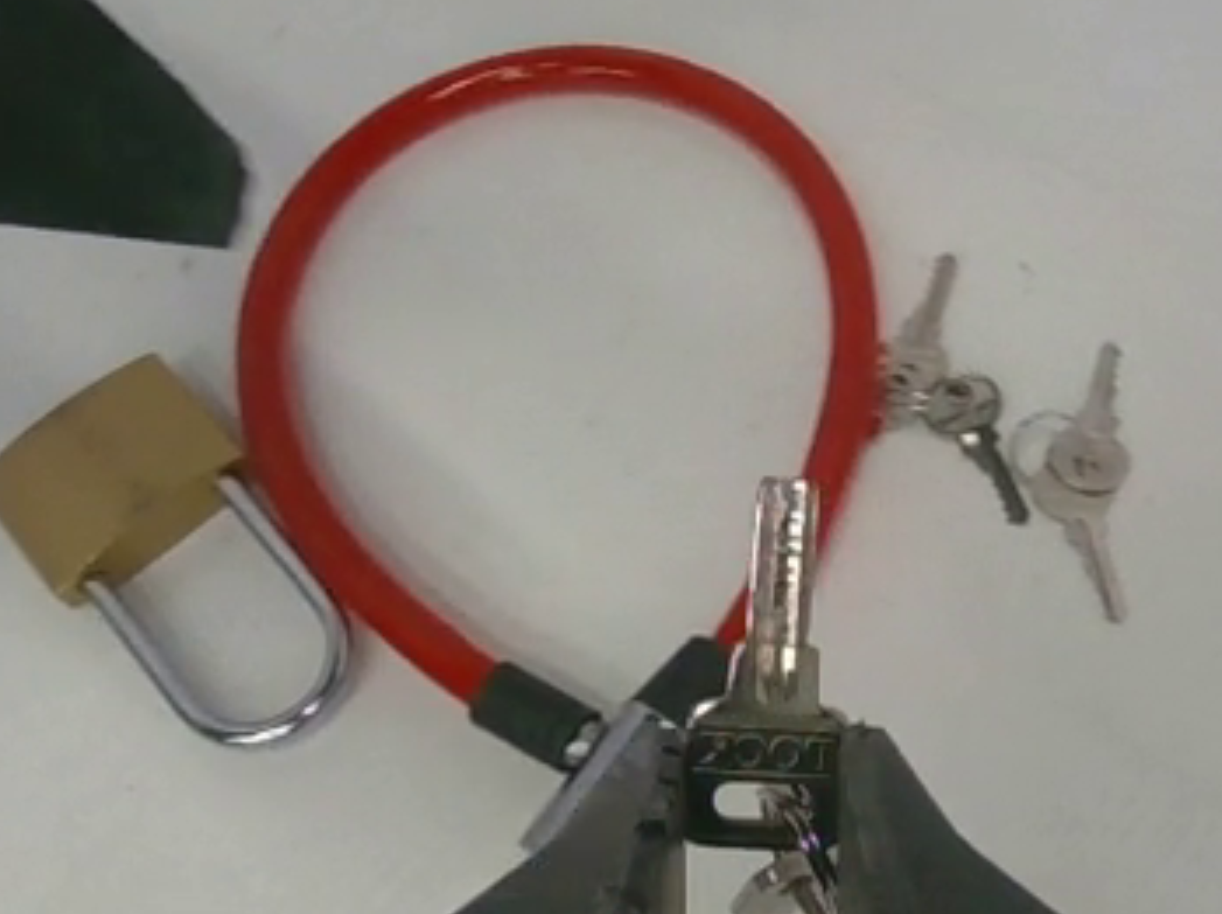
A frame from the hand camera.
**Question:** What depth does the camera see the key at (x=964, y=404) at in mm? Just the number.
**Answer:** 341

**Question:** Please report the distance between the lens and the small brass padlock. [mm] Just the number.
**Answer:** 340

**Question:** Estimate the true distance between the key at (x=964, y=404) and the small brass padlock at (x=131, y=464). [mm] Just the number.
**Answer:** 209

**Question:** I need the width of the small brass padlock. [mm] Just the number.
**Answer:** 47

